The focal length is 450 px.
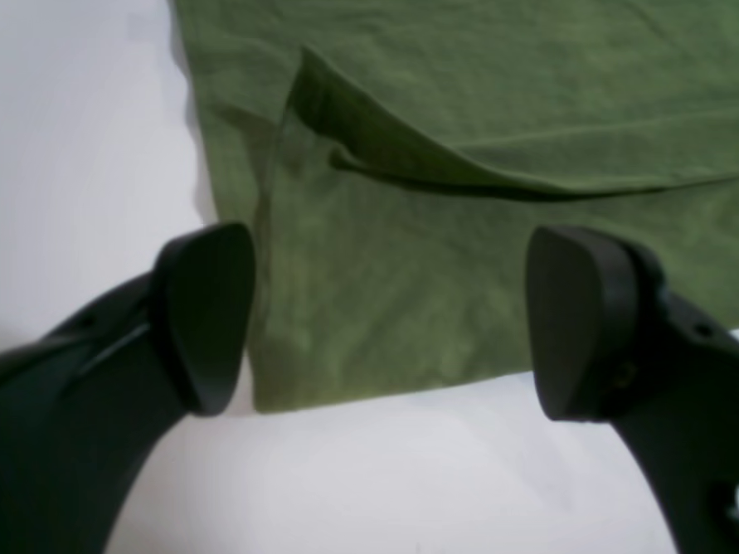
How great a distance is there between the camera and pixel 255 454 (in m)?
0.186

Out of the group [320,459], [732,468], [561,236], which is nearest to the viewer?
[732,468]

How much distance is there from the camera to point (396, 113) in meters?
0.246

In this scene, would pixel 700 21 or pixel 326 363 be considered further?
pixel 700 21

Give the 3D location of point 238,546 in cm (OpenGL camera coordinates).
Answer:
(-5.0, -10.5, -17.5)

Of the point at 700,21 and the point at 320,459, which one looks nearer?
the point at 320,459

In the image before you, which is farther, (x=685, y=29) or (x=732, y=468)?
(x=685, y=29)

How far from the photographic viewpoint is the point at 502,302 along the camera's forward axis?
7.75 inches

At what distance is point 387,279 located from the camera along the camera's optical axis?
8.11 inches

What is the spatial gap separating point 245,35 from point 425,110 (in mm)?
127

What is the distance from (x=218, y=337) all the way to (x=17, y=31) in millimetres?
327

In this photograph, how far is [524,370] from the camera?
0.185m

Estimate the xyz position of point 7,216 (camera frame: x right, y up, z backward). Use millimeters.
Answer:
(-184, 31, -241)

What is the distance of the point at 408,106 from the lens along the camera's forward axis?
0.247m

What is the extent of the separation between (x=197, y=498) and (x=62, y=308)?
110 millimetres

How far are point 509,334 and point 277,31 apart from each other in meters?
0.229

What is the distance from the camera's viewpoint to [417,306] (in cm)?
20.0

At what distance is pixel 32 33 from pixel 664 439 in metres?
0.387

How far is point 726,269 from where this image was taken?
0.632 feet

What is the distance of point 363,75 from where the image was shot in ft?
0.857

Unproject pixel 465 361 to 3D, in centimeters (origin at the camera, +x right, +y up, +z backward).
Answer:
(4.1, -3.6, -18.8)

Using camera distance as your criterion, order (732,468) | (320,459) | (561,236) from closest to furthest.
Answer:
(732,468) → (561,236) → (320,459)

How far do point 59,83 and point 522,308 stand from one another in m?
0.291
